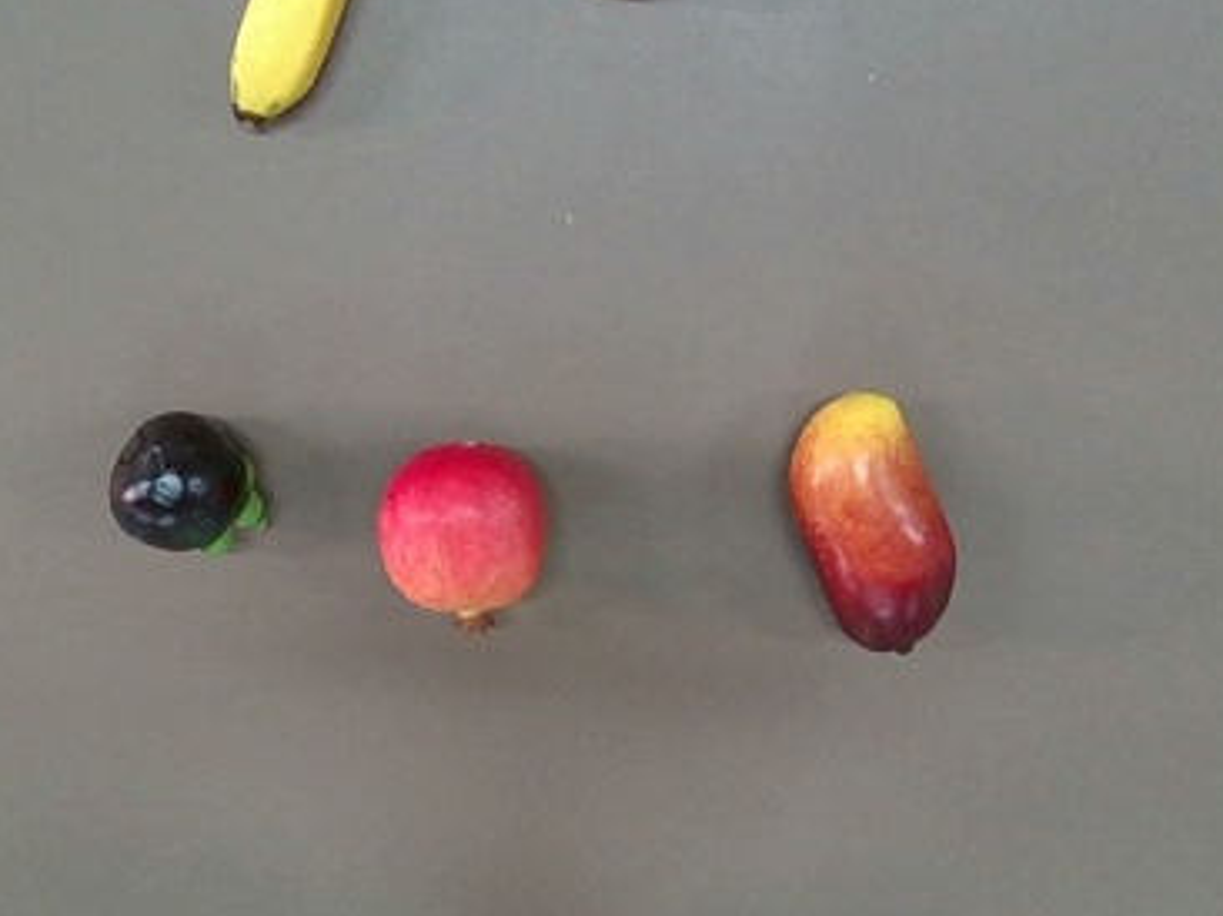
If the elongated red-yellow fruit seen at (x=867, y=506) were pushed directly away from the centre of the photo, which way would it move in the image, left or right? right
To push the elongated red-yellow fruit seen at (x=867, y=506) off the farther of the photo's left and right edges, which side of it do I poke, left or right? right
